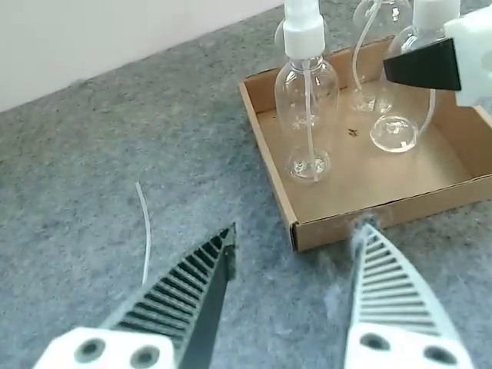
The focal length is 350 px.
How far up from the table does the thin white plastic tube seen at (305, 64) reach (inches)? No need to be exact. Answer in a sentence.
I'd say 4 inches.

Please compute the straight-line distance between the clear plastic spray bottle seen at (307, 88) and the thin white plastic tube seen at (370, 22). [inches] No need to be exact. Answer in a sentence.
That's roughly 3 inches.

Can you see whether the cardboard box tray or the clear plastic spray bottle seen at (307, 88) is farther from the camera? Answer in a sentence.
It's the cardboard box tray.

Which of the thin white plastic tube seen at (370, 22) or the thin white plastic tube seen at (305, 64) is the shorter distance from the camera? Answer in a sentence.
It's the thin white plastic tube seen at (305, 64).

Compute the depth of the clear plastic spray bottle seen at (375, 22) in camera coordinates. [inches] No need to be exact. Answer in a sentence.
The camera is 10 inches from the clear plastic spray bottle seen at (375, 22).

